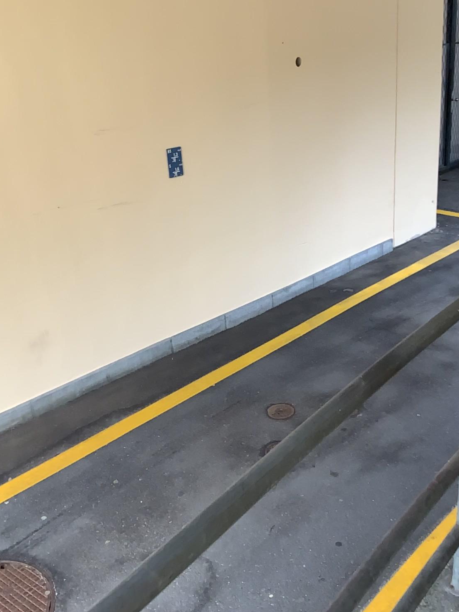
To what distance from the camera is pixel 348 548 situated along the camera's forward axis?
3.33 m

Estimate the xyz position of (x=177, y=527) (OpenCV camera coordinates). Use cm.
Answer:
(-27, 117, 354)

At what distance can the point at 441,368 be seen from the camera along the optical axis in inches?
194

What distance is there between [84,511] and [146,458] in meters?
0.57

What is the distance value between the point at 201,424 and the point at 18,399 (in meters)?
1.32

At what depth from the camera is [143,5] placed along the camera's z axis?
4622mm

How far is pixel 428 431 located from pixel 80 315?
2558 millimetres

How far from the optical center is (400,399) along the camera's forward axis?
180 inches

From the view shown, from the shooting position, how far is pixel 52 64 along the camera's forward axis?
4.27 m

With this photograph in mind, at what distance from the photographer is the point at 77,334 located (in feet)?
16.1

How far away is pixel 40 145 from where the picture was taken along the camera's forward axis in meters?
4.35

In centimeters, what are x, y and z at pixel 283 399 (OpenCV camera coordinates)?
(38, 66, 466)

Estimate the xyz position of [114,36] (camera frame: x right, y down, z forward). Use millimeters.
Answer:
(-792, -1868, 4533)

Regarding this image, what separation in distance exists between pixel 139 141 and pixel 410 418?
8.97 ft

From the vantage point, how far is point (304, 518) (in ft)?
11.7

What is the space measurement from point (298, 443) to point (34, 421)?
4066 millimetres

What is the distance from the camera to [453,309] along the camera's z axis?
1.43 meters
